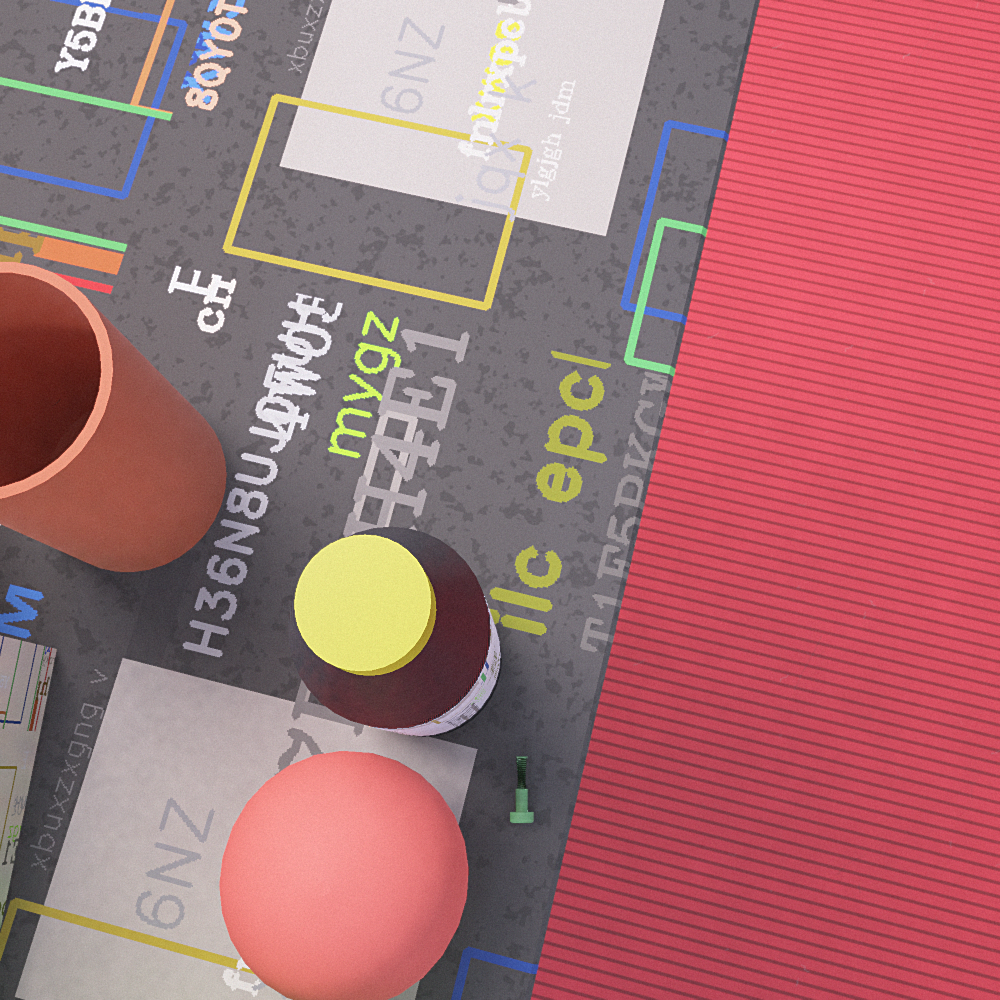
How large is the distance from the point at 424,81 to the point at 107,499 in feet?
0.690

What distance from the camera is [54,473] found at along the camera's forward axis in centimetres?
29.4

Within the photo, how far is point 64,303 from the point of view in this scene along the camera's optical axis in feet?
1.057

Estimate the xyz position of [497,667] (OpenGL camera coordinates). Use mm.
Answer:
(-1, -52, -363)

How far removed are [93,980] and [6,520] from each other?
0.158 m

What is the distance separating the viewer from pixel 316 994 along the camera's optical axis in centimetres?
31.4

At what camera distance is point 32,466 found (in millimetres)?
394

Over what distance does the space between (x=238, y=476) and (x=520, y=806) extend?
0.149 metres

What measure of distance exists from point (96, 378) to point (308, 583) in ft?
0.569

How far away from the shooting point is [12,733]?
369 mm

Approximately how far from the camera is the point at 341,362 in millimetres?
415

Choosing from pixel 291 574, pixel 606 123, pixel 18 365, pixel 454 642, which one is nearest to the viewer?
pixel 454 642

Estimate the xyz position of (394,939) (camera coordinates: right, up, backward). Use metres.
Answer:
(-0.028, -0.117, -0.310)

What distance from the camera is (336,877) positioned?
0.307 meters

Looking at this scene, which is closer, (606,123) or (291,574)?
(291,574)

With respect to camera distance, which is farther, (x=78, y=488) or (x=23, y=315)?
(x=23, y=315)

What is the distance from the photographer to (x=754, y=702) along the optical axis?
128.4 centimetres
